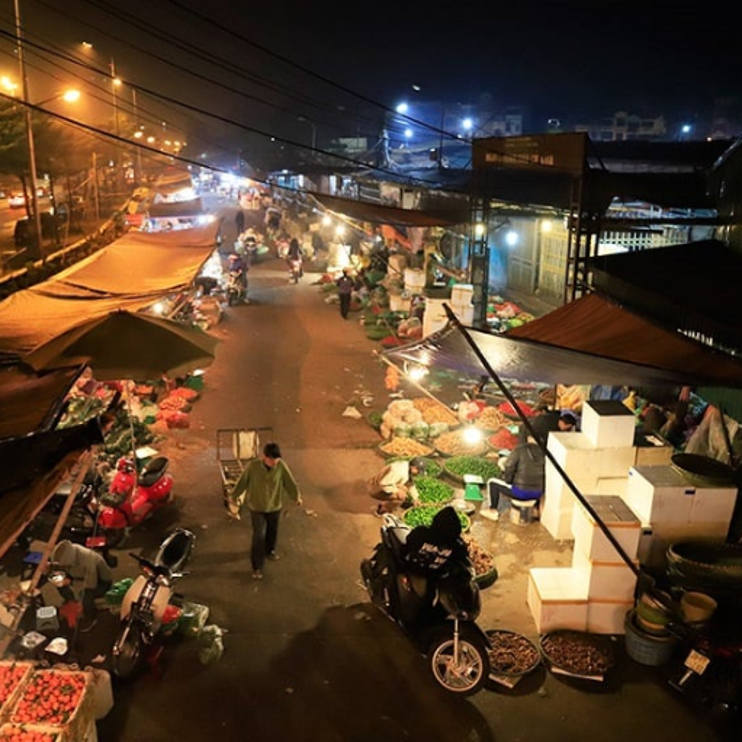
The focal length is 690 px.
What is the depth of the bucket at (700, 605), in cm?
632.4
